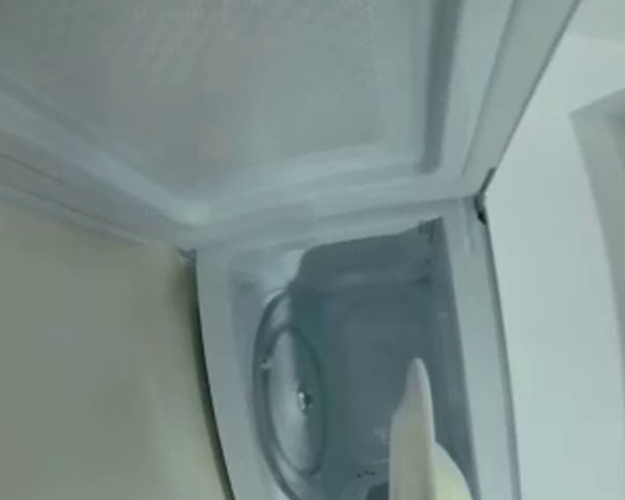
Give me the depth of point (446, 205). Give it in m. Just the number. 0.223
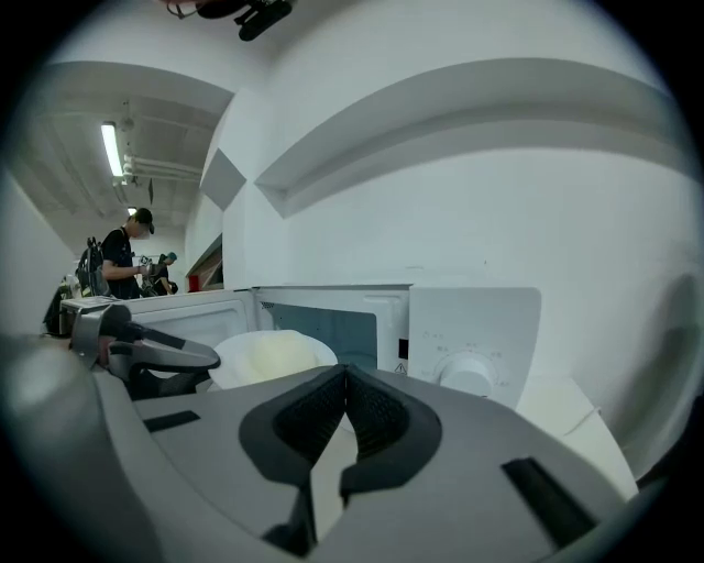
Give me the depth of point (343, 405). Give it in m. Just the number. 0.098
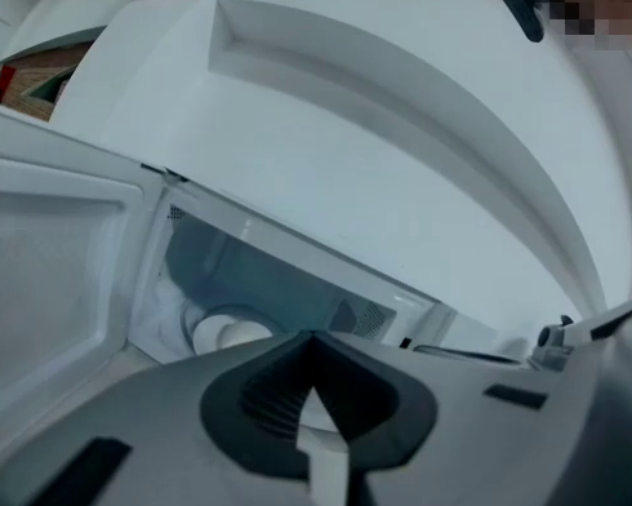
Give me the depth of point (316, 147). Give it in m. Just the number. 0.453
